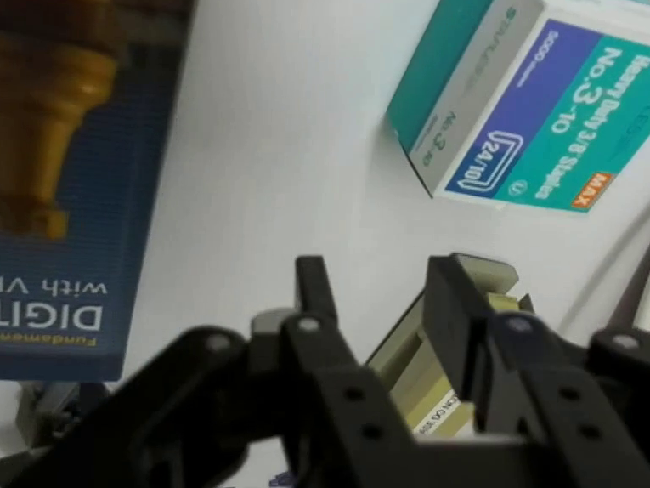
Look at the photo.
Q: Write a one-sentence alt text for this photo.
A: A robot gripper reaches over a white surface holding a dark blue book, a teal and purple staples box and a yellowish box.
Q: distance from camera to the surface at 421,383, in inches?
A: It's 13.3 inches away.
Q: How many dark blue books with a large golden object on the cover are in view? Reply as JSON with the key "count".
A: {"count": 1}
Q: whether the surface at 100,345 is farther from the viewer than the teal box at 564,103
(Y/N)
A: Y
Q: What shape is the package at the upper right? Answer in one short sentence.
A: It is a rectangular box.
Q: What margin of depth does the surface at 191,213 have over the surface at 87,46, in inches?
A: I'd say 4.1 inches.
